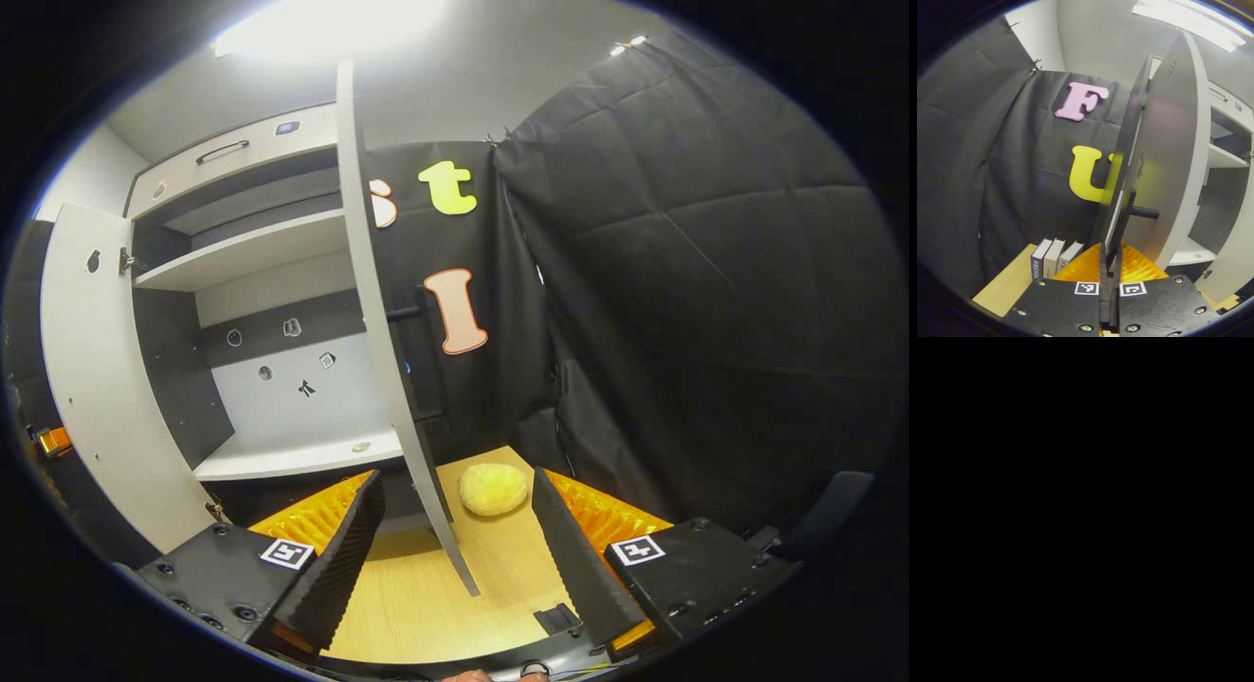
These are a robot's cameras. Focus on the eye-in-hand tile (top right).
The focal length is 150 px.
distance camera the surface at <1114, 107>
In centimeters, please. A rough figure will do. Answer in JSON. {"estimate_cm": 80}
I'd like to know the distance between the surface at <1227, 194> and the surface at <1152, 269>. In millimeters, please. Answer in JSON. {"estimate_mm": 682}
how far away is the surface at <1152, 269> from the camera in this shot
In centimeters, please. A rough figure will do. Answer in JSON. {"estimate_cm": 8}
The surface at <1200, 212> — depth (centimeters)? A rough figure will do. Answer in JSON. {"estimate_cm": 57}
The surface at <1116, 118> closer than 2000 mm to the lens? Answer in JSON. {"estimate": true}
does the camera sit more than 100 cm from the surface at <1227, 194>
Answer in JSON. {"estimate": false}
